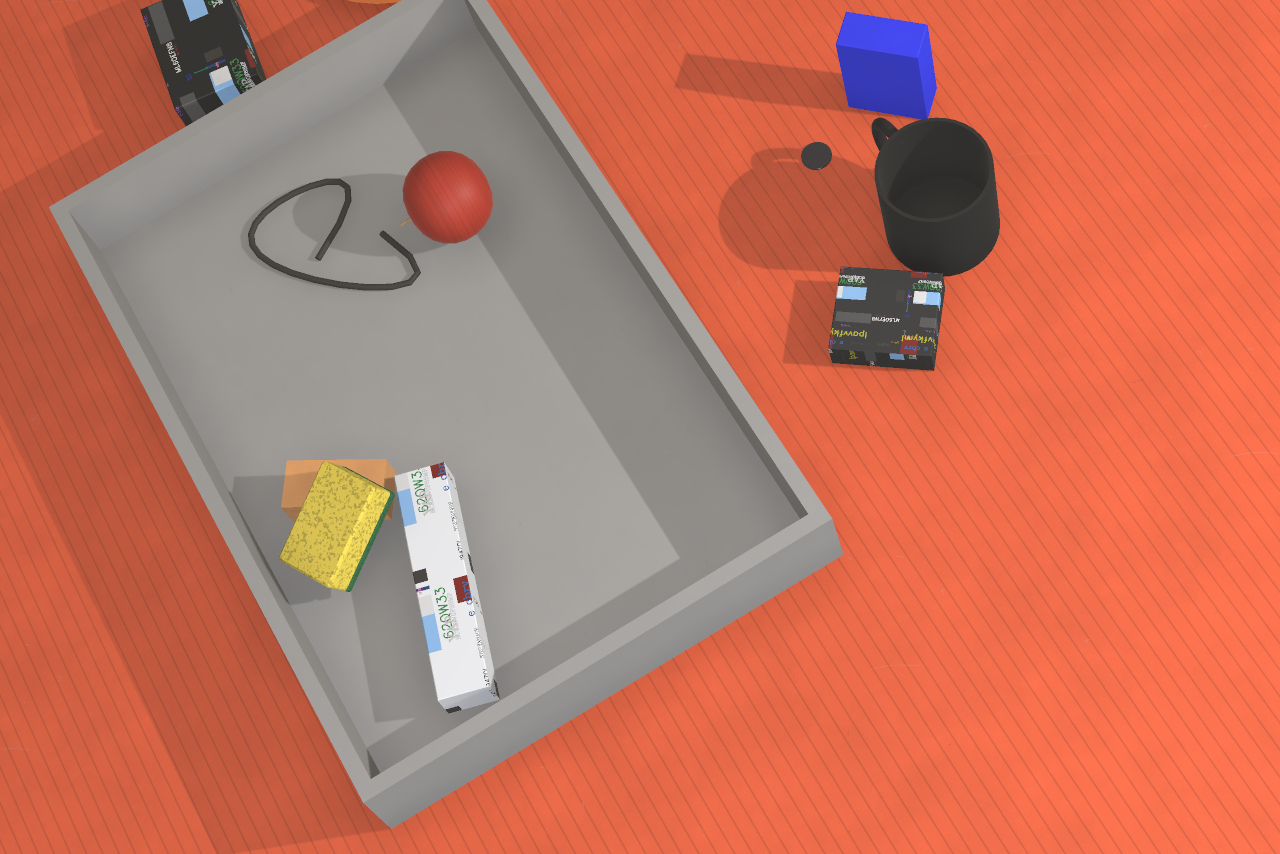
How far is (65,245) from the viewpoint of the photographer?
214.8 cm

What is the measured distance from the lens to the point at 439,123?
2124mm

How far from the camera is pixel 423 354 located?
2.037 m

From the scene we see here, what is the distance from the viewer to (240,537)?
1920mm

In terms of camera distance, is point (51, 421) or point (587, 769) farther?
point (51, 421)

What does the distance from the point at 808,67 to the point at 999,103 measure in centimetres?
16.4

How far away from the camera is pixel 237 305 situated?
82.22 inches

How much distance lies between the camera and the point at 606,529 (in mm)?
1945

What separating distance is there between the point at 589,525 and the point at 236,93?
1.674 feet

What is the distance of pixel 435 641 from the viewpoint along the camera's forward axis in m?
1.896

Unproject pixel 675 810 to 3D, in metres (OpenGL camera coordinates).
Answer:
(0.026, -0.284, -1.847)

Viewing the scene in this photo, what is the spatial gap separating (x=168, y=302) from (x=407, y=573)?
0.338 m

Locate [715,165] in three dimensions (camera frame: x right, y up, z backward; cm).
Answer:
(6.2, 21.6, -206.2)

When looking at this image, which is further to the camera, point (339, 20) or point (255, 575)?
point (339, 20)

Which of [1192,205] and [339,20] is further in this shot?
[339,20]

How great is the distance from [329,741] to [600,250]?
0.456m

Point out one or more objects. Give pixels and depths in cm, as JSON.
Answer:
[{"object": "box", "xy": [887, 318], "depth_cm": 194.5}]

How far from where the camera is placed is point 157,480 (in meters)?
2.039
